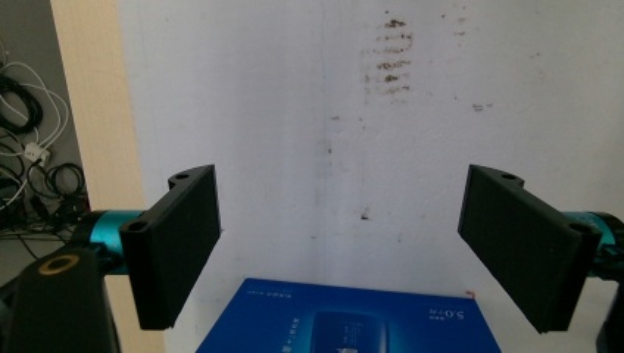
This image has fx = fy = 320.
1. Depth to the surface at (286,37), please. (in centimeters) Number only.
29.0
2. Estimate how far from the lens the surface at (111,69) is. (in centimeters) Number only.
34.4
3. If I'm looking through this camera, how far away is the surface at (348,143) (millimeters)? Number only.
306
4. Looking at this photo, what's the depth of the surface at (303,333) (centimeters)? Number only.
28.3
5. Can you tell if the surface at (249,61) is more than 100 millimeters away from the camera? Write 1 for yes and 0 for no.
1
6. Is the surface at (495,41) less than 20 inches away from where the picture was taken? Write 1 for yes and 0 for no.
1
